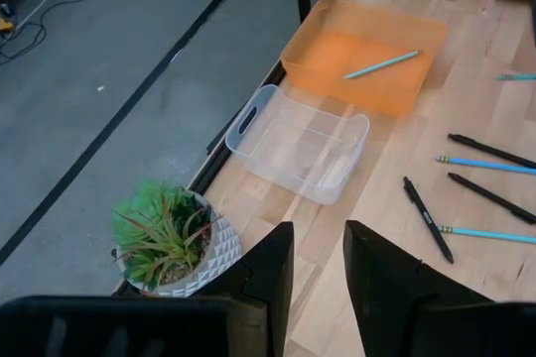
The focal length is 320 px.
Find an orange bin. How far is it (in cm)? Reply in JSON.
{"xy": [352, 35], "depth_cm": 67.8}
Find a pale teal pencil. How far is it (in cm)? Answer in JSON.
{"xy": [448, 229], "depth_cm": 47.2}
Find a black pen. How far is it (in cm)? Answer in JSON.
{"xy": [410, 189], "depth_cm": 50.1}
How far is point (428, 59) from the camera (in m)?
0.616
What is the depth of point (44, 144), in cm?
180.0
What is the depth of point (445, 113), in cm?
56.2
